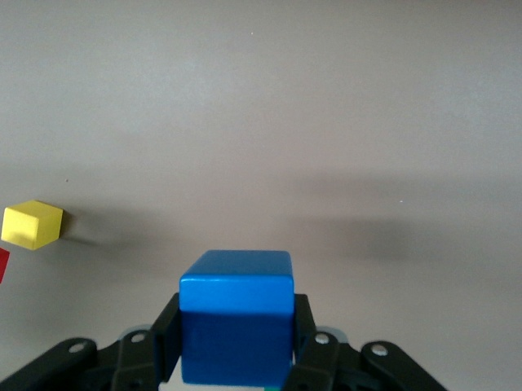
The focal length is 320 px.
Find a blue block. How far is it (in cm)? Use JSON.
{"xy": [236, 293], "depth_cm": 13.4}
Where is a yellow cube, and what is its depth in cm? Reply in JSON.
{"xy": [31, 224], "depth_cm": 41.7}
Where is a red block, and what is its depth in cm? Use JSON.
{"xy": [4, 254], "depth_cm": 38.4}
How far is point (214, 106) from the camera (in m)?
0.414
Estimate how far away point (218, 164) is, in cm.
43.0
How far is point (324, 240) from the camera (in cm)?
44.1
